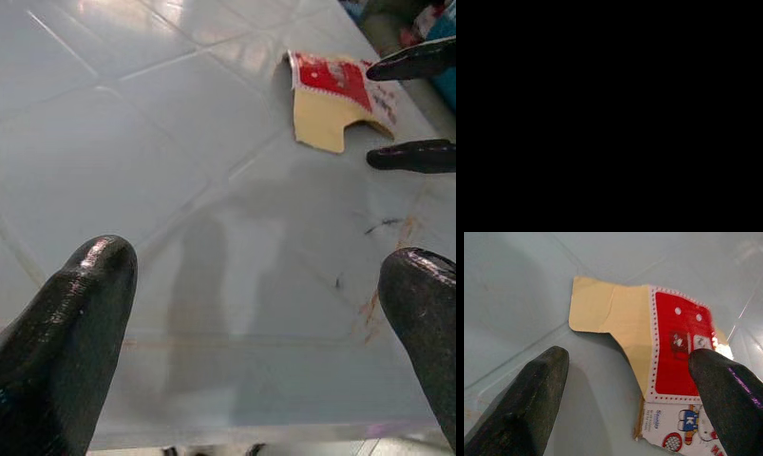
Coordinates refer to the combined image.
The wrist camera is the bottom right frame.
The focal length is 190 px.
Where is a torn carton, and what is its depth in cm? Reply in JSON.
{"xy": [660, 352], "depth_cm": 11.8}
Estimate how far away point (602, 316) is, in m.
0.124
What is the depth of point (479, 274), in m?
0.104
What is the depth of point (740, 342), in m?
0.198
